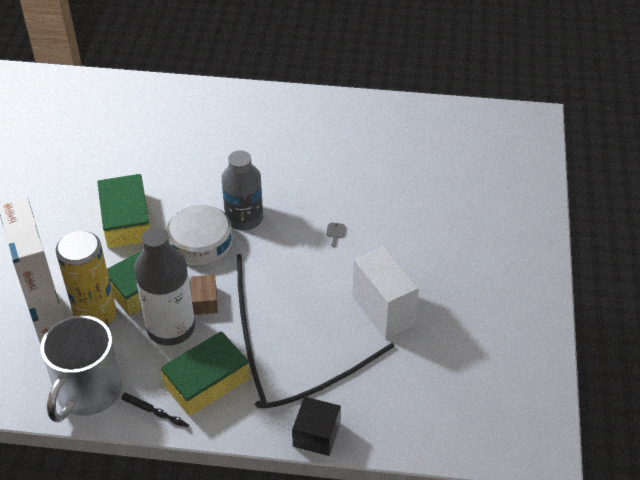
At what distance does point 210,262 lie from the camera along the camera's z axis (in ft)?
4.510

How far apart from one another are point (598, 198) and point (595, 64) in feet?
1.602

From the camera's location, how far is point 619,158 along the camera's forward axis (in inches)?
96.91

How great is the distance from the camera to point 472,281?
1361 mm

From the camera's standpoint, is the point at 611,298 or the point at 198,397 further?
the point at 611,298

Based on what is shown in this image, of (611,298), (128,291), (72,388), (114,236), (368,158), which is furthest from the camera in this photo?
(611,298)

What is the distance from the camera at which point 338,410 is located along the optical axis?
1186 millimetres

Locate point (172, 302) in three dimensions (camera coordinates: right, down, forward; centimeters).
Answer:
(-17.4, 7.4, 123.4)

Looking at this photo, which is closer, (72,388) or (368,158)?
(72,388)

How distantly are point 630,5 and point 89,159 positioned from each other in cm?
187.4

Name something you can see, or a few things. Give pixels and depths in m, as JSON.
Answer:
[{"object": "block", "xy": [204, 294], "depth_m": 1.313}, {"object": "mug", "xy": [75, 353], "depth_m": 1.255}]

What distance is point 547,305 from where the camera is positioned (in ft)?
4.379

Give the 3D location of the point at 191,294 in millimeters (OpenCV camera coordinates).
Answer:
(-161, 68, 1313)

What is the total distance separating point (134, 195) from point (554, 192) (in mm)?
583

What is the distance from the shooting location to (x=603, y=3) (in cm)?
287.4

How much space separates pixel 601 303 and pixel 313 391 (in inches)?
43.43

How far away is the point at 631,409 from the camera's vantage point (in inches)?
78.65

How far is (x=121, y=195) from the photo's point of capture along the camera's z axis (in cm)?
140.9
